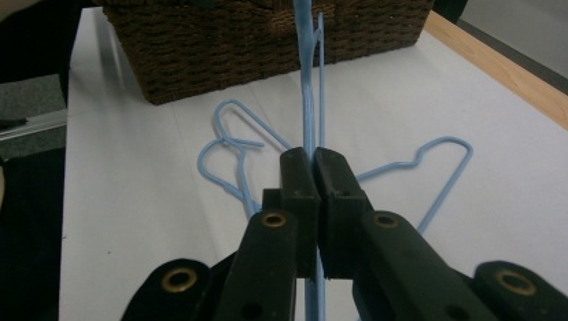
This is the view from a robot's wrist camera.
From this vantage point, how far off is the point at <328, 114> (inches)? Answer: 13.0
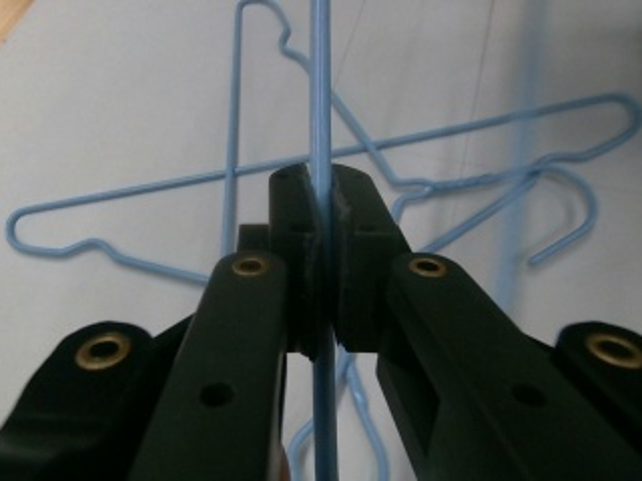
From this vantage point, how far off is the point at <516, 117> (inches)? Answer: 10.9
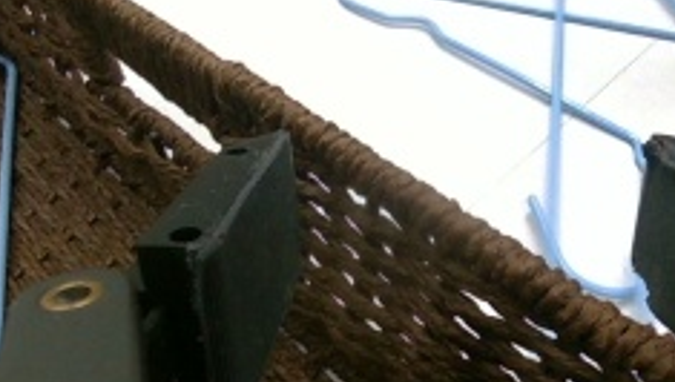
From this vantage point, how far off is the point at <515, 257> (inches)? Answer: 4.7
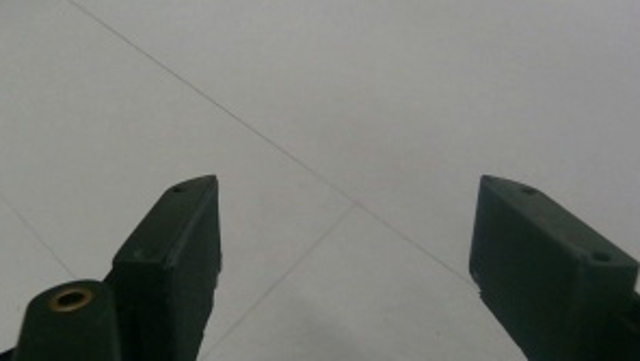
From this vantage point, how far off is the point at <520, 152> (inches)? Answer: 8.0
